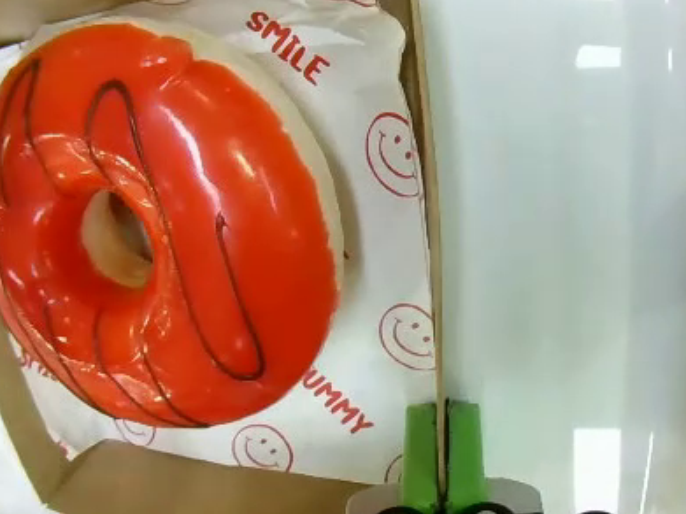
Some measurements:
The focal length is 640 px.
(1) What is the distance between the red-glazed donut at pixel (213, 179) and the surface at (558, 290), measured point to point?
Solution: 7.8 centimeters
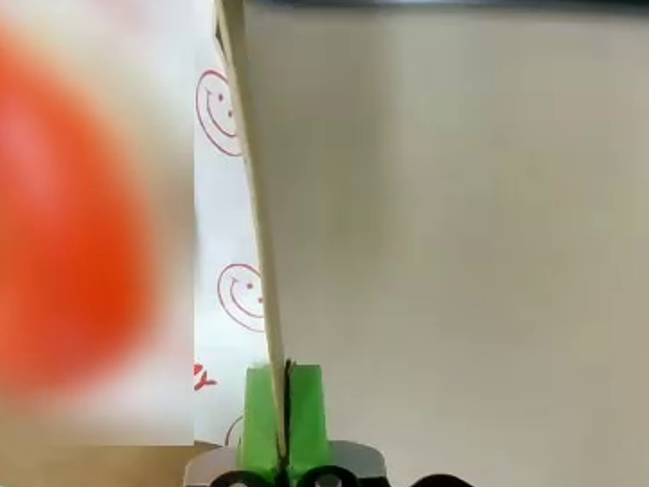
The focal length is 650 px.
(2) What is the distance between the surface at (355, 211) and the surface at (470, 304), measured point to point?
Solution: 7.1 centimeters
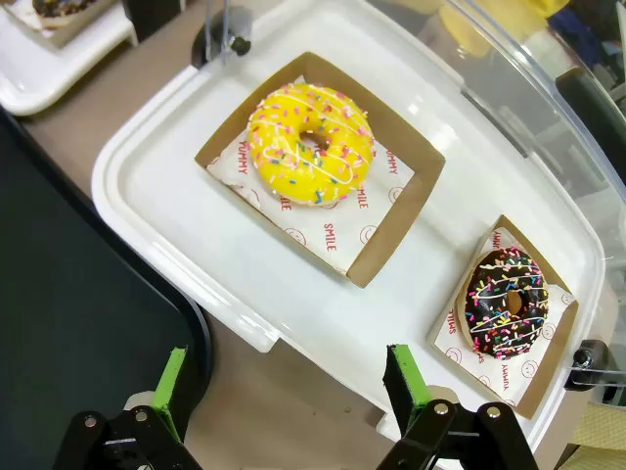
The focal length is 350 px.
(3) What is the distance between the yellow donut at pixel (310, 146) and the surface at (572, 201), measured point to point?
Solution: 29.8 centimeters
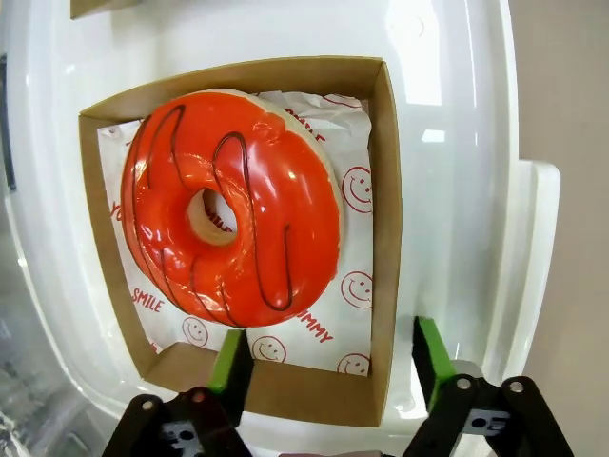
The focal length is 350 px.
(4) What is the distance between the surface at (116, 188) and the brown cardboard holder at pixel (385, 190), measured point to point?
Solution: 11.9 centimeters
